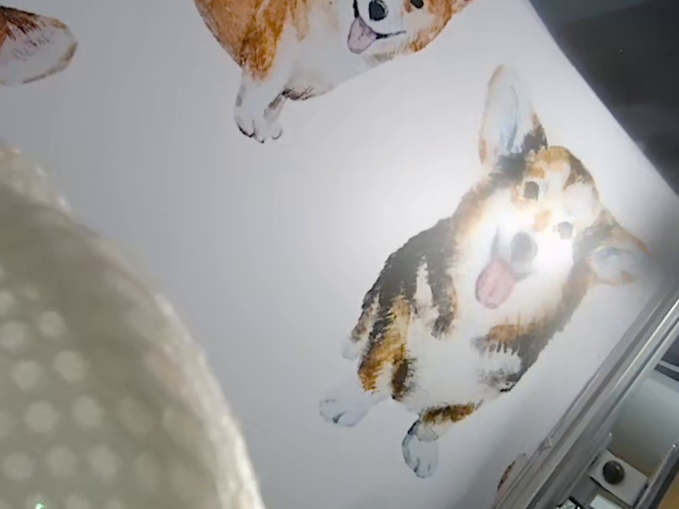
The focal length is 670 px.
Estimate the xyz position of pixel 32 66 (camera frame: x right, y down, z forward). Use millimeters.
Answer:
(-282, -161, 586)

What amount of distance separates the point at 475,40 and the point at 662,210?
0.301 m

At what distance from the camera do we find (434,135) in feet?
2.365

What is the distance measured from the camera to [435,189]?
72.7cm

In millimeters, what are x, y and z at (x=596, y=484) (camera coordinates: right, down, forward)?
(288, 246, 789)

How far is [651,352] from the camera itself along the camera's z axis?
803 mm

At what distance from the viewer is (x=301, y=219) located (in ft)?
2.243

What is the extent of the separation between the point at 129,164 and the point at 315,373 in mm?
276

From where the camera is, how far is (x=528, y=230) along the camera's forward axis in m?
0.766

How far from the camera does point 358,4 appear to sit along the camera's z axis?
0.681 metres

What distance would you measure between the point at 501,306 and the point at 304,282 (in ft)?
0.758

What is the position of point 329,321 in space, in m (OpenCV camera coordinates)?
(-0.015, 0.066, 0.703)

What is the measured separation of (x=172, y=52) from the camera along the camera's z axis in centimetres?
62.6

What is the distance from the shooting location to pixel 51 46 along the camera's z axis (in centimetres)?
58.9

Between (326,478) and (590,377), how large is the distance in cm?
33.1

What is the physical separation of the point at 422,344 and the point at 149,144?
35.0 centimetres

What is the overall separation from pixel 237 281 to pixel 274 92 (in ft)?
0.594

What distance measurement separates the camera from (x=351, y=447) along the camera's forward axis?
0.724 m
